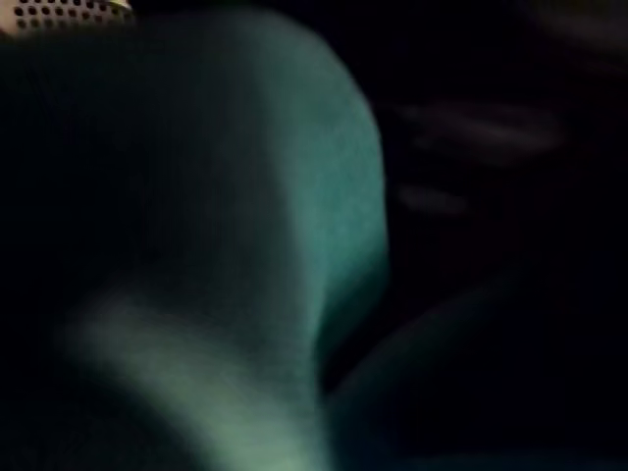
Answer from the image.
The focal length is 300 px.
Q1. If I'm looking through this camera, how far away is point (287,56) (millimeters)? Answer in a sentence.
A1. The depth of point (287,56) is 80 millimeters.

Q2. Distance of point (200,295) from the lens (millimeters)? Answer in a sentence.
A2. The camera is separated from point (200,295) by 65 millimeters.

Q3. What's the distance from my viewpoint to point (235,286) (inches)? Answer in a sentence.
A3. The estimated depth of point (235,286) from the camera is 3 inches.

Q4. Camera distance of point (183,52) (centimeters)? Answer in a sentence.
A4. Along the camera's viewing axis, point (183,52) is 7 centimeters out.

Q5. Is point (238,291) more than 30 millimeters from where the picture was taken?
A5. Yes.

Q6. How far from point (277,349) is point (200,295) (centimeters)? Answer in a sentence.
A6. distance from point (200,295) to point (277,349) is roughly 2 centimeters

